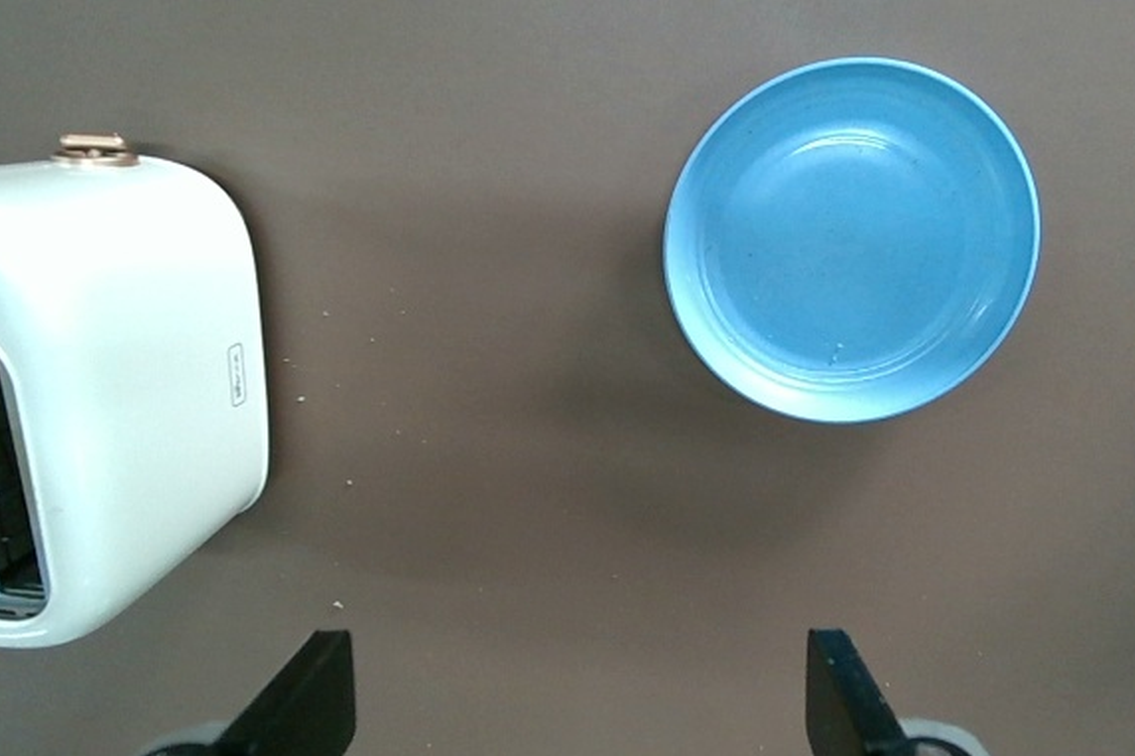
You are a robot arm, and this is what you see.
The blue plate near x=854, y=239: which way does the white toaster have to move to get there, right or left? right
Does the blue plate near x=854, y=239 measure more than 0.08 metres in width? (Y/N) Y
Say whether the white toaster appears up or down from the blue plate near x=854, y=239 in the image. down
